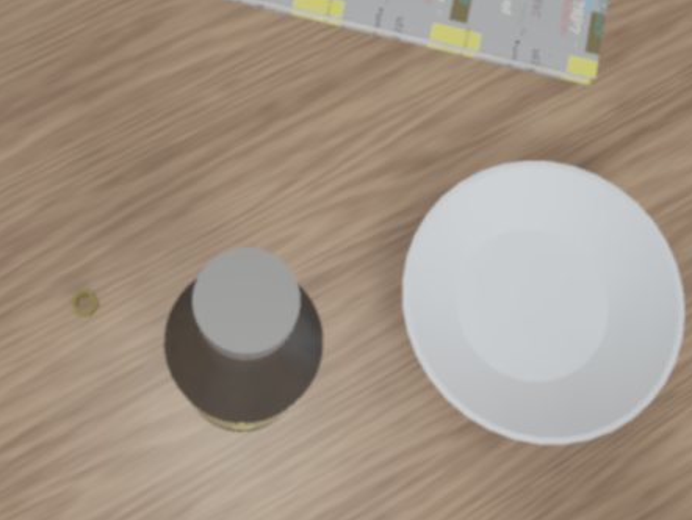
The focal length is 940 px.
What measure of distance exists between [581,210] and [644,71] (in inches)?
3.94

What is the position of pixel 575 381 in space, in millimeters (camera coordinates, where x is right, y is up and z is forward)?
(120, -63, 498)

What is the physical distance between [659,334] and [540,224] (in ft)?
0.27

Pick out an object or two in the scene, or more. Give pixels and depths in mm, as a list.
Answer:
- bottle (243, 326): 259 mm
- plate (544, 303): 507 mm

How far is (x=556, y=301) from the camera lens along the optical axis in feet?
1.67

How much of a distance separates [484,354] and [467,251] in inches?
2.19

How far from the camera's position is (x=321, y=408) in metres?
0.49

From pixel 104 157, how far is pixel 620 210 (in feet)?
0.91

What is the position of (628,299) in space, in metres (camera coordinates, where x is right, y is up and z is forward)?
(0.150, -0.021, 0.508)

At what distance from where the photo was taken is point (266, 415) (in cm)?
34.4

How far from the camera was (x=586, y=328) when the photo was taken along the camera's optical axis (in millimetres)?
507

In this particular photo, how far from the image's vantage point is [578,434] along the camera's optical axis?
47.5cm

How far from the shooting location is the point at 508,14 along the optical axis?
53.4 cm

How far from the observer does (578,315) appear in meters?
0.51

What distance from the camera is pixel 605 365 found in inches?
19.67
